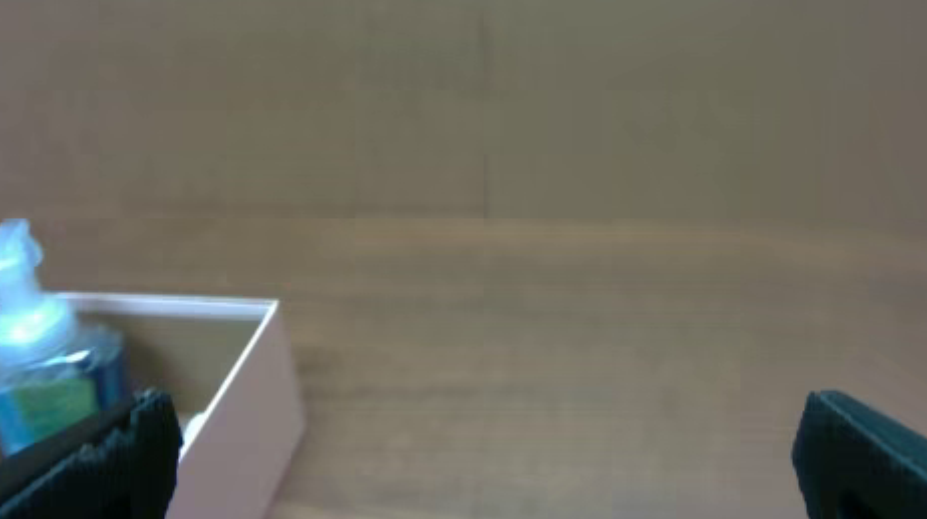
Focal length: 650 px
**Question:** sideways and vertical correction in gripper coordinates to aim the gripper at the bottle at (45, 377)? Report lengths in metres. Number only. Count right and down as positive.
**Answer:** (-0.24, 0.17)

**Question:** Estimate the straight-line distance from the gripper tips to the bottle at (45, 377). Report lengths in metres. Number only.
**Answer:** 0.36

